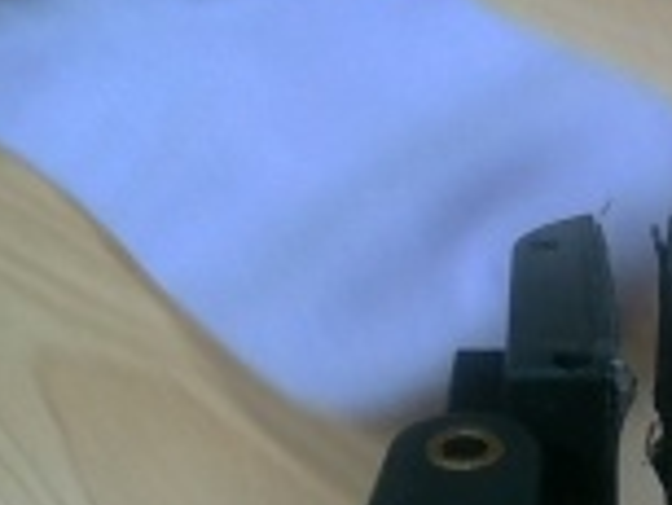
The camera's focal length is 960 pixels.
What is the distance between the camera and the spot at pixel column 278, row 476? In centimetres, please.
15.1 centimetres or so.
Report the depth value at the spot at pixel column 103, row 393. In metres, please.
Approximately 0.167 metres.
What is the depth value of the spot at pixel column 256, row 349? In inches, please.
It's roughly 6.3 inches from the lens.
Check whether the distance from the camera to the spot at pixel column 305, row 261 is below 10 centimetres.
No
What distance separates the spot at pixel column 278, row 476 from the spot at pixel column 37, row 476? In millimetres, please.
Around 39 millimetres, point to point.
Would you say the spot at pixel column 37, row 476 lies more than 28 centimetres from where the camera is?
No
